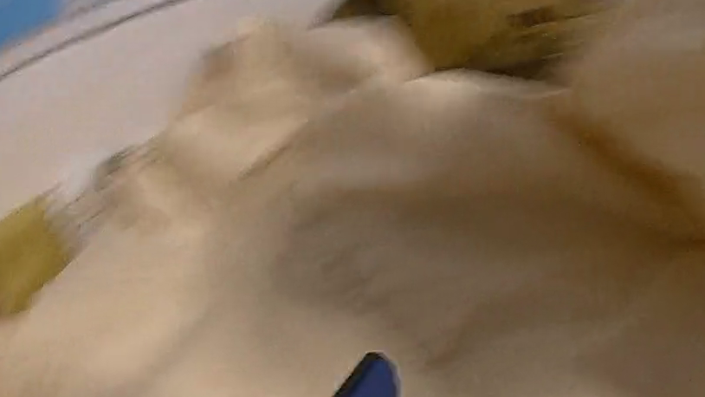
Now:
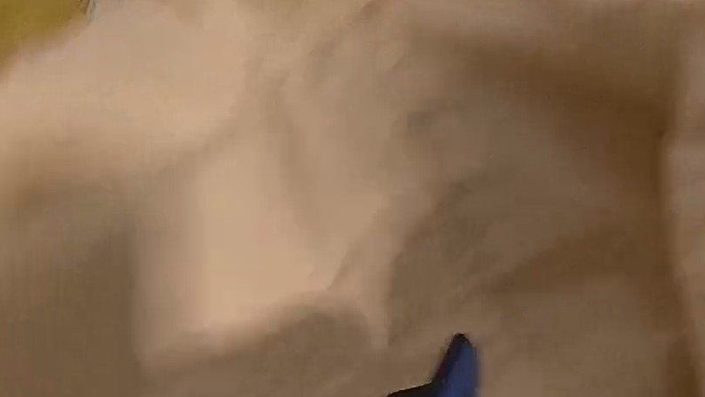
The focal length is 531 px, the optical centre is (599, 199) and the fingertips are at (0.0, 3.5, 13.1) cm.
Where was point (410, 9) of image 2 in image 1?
[309, 182]
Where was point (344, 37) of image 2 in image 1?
[267, 219]
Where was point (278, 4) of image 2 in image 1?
[212, 207]
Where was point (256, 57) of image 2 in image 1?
[207, 252]
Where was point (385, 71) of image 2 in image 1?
[303, 237]
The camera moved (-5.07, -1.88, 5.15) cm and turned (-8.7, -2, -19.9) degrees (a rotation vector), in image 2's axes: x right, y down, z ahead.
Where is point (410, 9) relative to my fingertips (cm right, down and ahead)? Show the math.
In image 1: (309, 182)
Lens distortion: too large to triangulate
Estimated depth ≈ 21.0 cm
Right of the camera ≈ -8.2 cm
Down from the camera ≈ -8.3 cm
From the fingertips = (right, down, depth) − fingertips = (-8.2, -8.3, 21.0) − (0.0, 3.5, 13.1) = (-8.2, -11.8, 7.9) cm
Would the fingertips close on that exact spot? no
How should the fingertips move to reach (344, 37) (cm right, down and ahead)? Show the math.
In image 1: (267, 219)
Lens distortion: too large to triangulate
Estimated depth ≈ 20.8 cm
Right of the camera ≈ -11.3 cm
Down from the camera ≈ -7.2 cm
From the fingertips = (right, down, depth) − fingertips = (-11.3, -7.2, 20.8) − (0.0, 3.5, 13.1) = (-11.3, -10.7, 7.7) cm
Would the fingertips close on that exact spot? no
